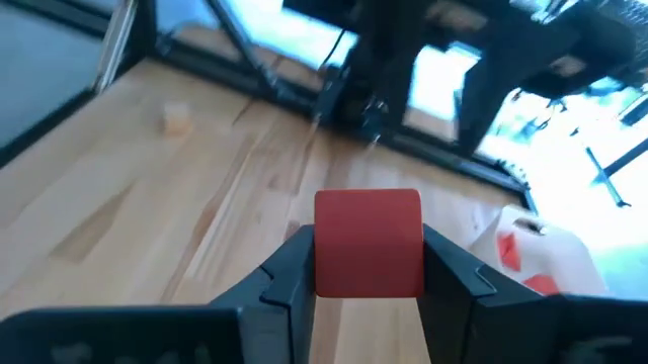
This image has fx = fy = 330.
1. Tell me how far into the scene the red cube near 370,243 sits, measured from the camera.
Approximately 91 mm.
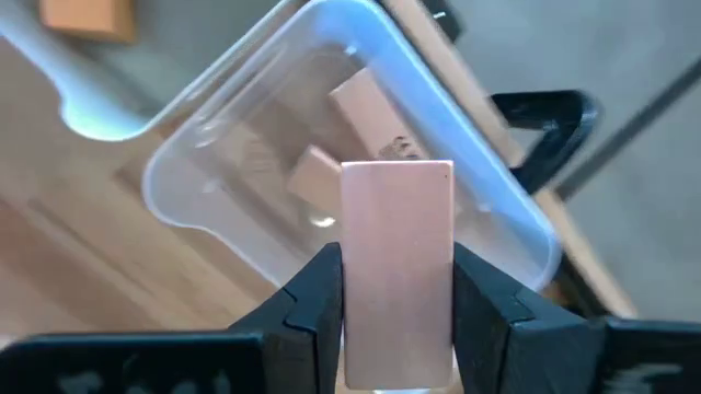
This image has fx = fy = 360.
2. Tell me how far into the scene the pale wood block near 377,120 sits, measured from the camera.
Approximately 233 mm.
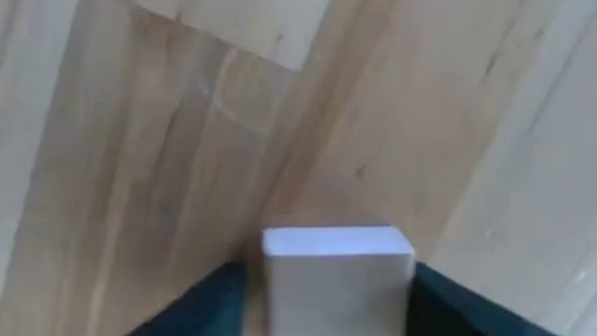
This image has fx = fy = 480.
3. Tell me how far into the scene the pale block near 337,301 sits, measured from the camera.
Approximately 95 mm.
